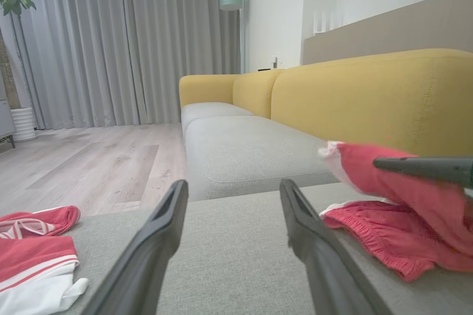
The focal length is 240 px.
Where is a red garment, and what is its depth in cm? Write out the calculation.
Position in the image: (438, 229)
Opposite edges: (377, 258), (433, 180)
Size in pixels = √((433 − 377)² + (258 − 180)²) = 96 px
Physical size ≈ 10.0 cm
Distance from the camera = focal length × physical size ÷ size in pixels = 240 × 10.0 ÷ 96 = 25.0 cm
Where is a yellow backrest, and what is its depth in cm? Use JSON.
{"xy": [391, 99], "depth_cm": 71.9}
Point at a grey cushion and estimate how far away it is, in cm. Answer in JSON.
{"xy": [246, 151], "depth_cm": 78.7}
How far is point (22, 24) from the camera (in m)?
2.785
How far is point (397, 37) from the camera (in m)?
1.028
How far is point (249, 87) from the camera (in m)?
2.082
